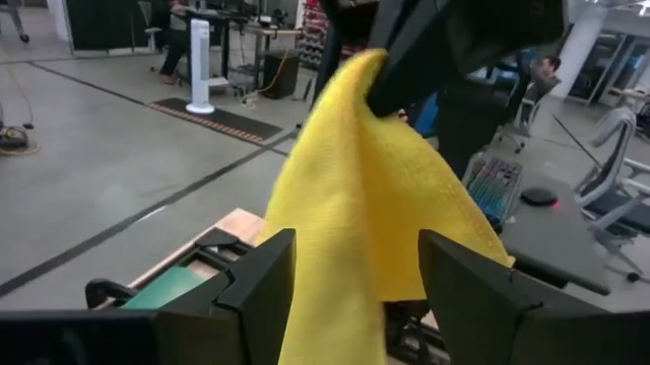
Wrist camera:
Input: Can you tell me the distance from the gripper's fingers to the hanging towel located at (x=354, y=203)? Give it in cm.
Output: I'd put it at 1.3 centimeters.
